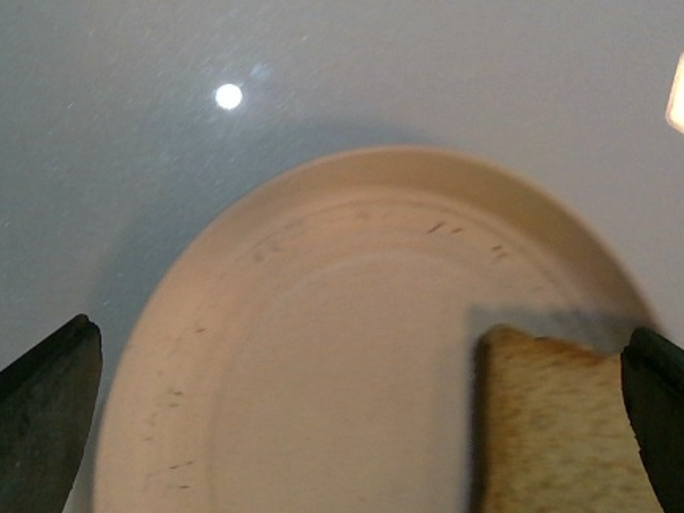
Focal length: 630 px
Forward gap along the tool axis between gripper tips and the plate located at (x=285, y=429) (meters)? 0.078 meters
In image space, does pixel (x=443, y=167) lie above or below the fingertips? above
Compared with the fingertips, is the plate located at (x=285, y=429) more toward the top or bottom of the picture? bottom
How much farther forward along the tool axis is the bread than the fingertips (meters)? 0.058 meters
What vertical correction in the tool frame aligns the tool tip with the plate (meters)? down 0.110 meters
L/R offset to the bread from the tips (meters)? right 0.085 meters
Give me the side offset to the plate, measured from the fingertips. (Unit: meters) left 0.014 meters
